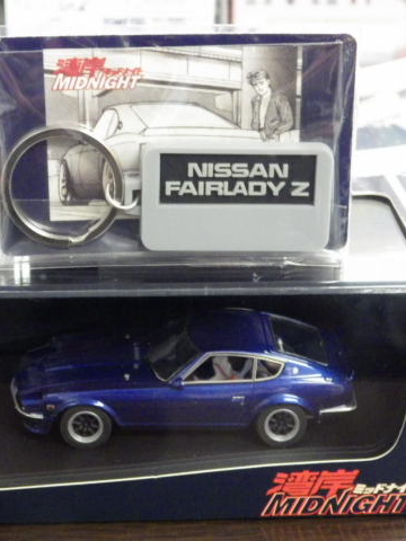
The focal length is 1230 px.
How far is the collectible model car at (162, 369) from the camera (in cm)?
34.8
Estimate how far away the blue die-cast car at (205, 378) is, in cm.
34.8
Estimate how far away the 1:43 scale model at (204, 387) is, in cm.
34.8
